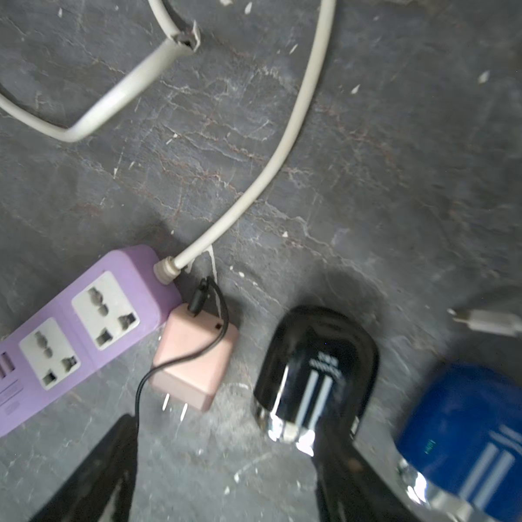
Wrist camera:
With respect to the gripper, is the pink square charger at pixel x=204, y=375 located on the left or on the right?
Left.
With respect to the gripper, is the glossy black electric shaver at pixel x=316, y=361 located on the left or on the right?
Right.
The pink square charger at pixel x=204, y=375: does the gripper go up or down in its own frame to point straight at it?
Down.
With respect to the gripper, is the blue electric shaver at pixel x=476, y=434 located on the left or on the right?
Right.
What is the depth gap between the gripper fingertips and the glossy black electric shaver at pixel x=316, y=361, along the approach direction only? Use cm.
4.5 cm.
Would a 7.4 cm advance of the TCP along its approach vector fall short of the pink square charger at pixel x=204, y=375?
No.
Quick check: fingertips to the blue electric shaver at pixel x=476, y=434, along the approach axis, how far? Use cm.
2.2 cm.
